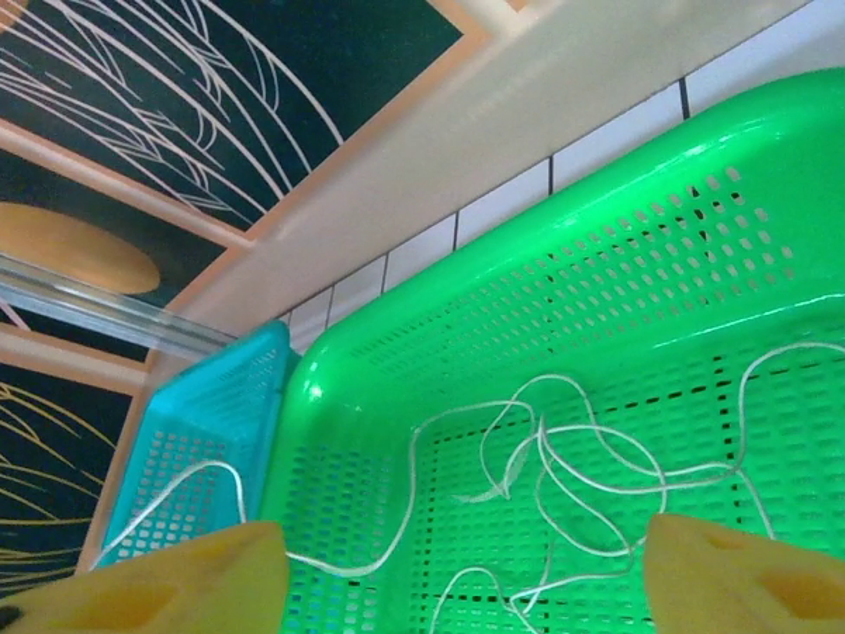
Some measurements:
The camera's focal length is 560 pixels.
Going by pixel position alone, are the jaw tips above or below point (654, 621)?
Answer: above
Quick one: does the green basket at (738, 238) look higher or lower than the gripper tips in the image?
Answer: higher
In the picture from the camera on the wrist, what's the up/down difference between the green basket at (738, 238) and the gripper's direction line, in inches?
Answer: up 0.5
